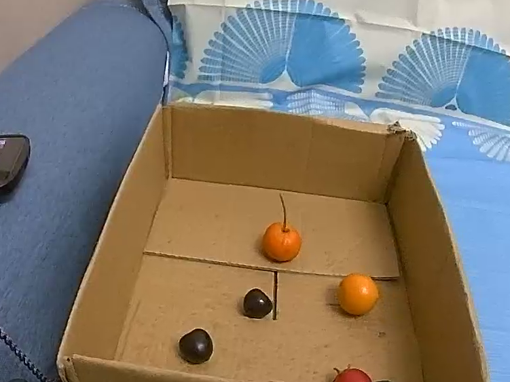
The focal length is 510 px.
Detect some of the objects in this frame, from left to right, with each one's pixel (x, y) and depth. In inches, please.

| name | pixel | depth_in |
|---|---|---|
| dark round fruit | [196, 346] | 16.1 |
| dark round fruit | [257, 304] | 17.7 |
| small orange fruit | [280, 242] | 19.3 |
| small orange fruit | [358, 294] | 17.4 |

